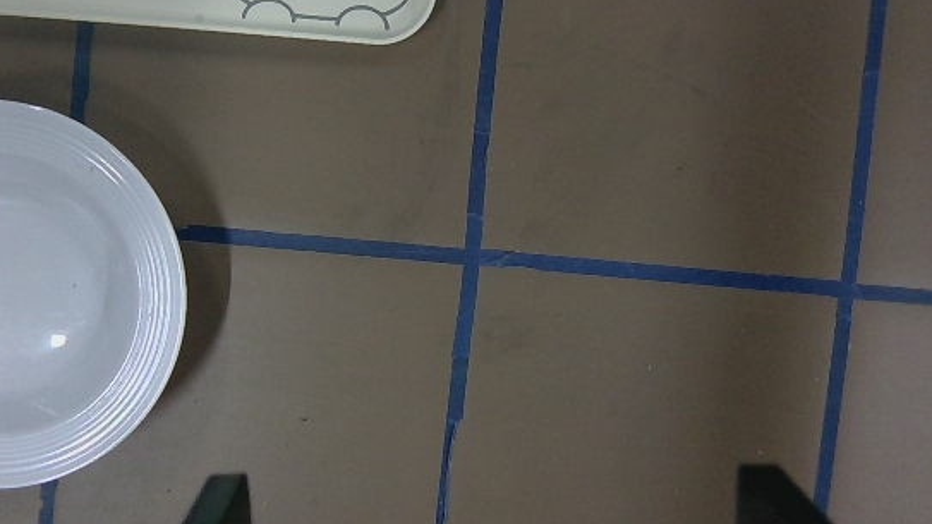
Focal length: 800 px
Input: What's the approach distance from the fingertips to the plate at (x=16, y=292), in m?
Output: 0.317m
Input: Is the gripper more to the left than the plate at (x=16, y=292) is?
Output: no
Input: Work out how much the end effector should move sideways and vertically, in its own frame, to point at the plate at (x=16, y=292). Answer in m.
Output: left: 0.261m, down: 0.034m
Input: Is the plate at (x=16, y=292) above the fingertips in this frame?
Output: yes
